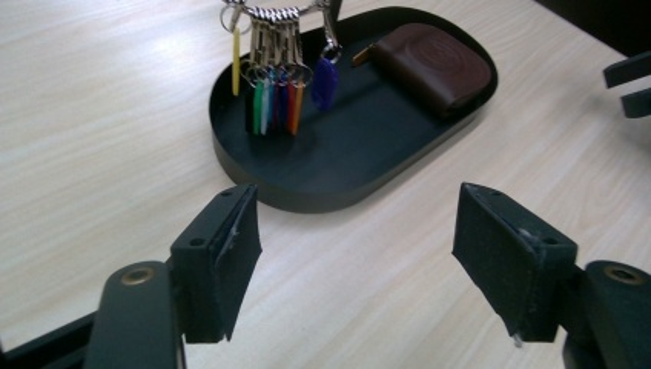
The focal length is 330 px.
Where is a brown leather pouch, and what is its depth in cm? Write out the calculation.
Position in the image: (419, 56)
Edge pixels: (394, 32), (472, 97)
Apparent span = sqrt((472 - 394)^2 + (97 - 32)^2) = 102 px
Physical span: about 10.2 cm
Distance = focal length * physical span / apparent span = 330 * 10.2 / 102 = 33.0 cm
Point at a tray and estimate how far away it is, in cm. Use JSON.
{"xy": [315, 171], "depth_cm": 26.2}
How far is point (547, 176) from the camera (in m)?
0.306
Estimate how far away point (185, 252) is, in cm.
6.8
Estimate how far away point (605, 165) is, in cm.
32.8
